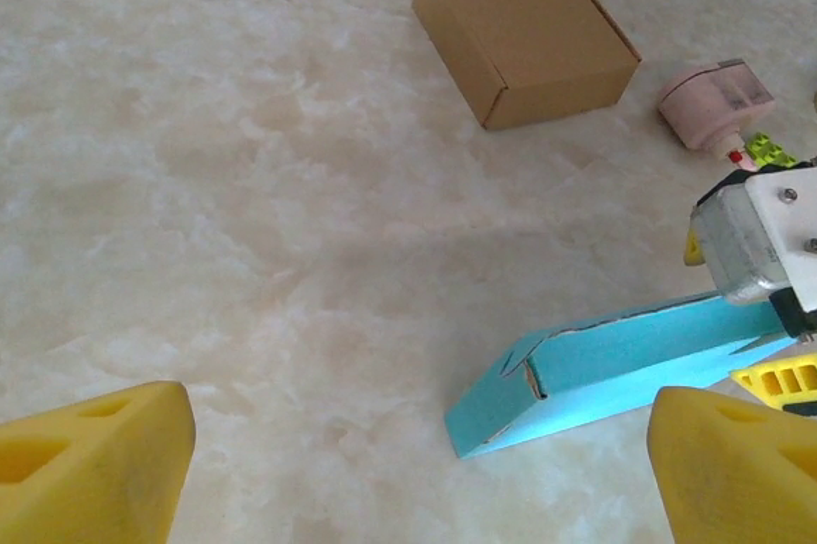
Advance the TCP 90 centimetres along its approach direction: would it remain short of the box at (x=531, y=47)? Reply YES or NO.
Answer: NO.
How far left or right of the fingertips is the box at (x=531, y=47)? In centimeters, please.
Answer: right 9.2
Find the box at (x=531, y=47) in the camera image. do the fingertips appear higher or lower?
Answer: Lower.
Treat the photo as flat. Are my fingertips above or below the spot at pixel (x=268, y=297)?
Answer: Below.
